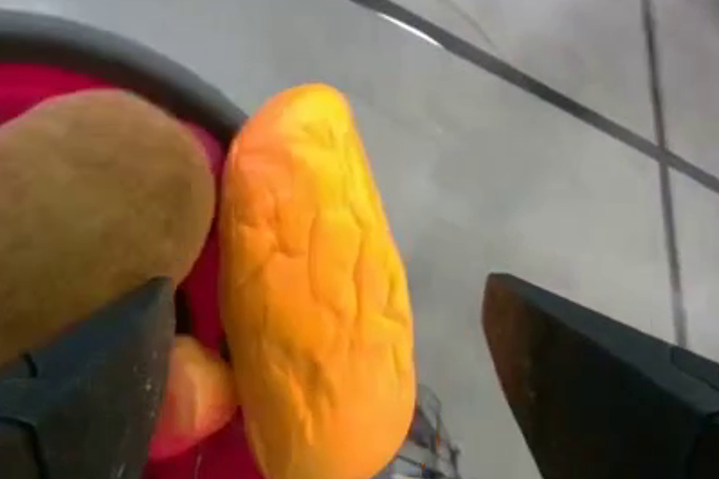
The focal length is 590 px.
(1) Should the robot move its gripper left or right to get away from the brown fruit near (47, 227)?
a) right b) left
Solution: a) right
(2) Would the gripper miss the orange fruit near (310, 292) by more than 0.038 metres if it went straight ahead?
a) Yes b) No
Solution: b) No
